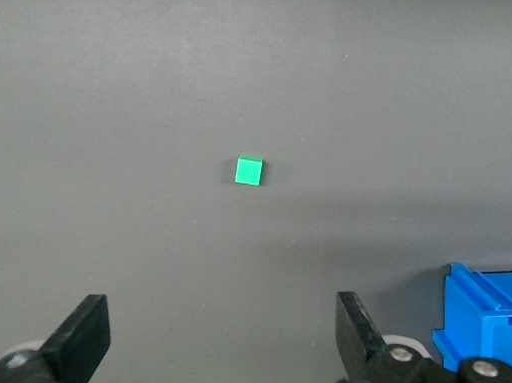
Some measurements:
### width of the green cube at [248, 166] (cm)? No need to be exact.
about 4cm

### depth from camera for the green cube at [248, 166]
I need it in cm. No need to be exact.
about 57cm

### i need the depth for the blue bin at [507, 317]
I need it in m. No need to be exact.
about 0.46m

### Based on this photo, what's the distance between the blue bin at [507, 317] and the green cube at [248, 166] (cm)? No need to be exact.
about 38cm

